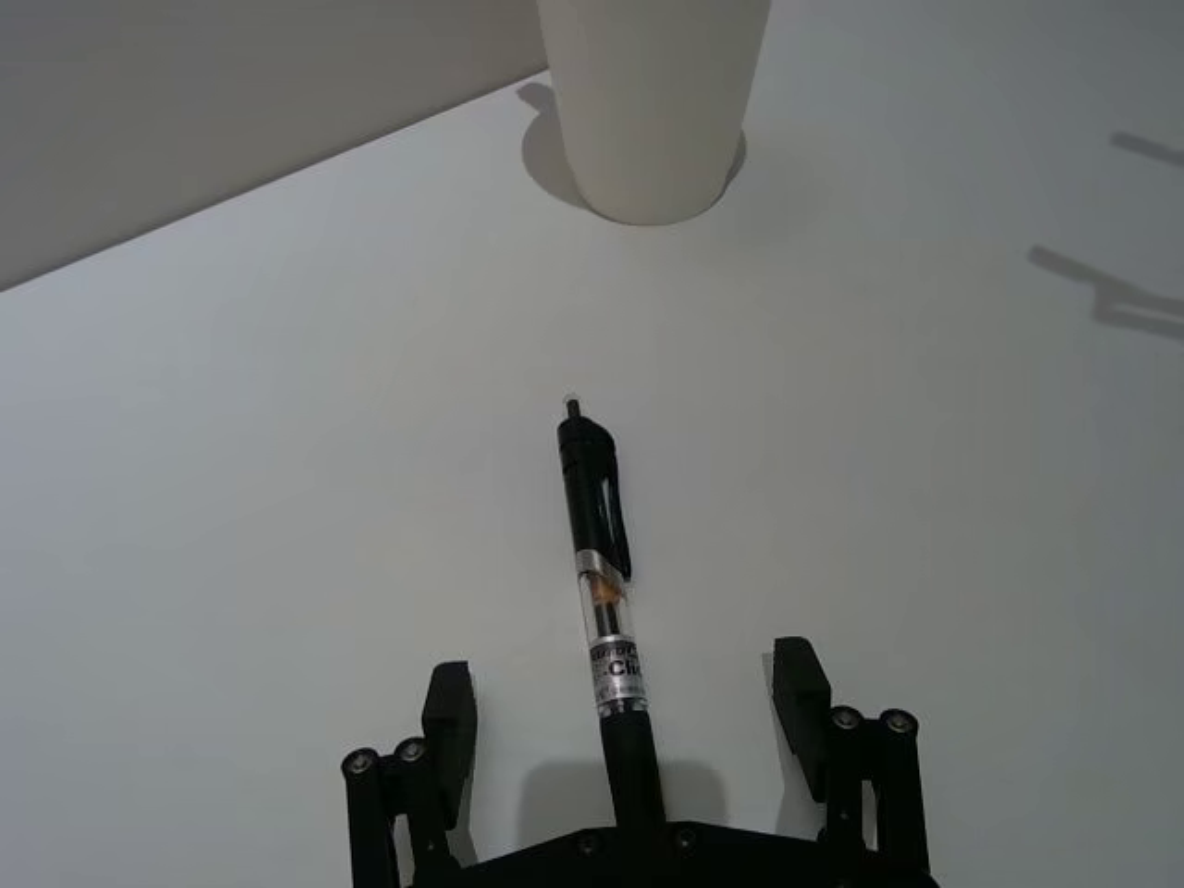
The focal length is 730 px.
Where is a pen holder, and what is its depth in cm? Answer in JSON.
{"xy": [652, 74], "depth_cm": 21.6}
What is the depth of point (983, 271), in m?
0.261
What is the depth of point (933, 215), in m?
0.275
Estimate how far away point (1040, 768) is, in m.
0.175
